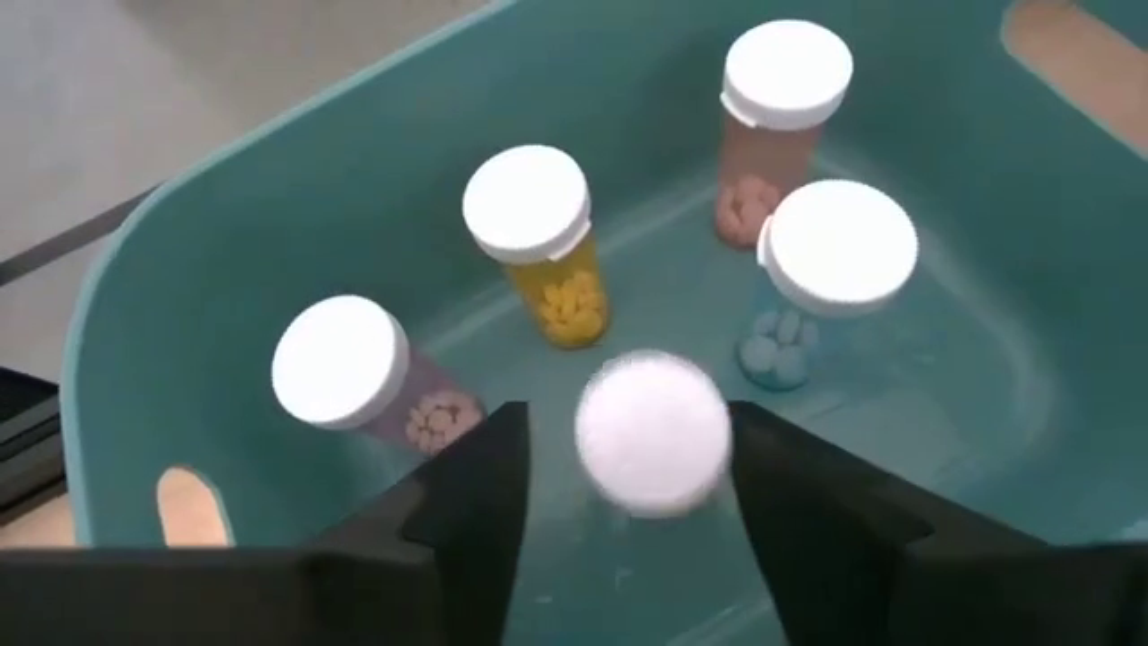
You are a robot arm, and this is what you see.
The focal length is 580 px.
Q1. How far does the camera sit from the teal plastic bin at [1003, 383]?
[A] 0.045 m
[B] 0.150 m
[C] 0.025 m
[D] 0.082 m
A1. [B]

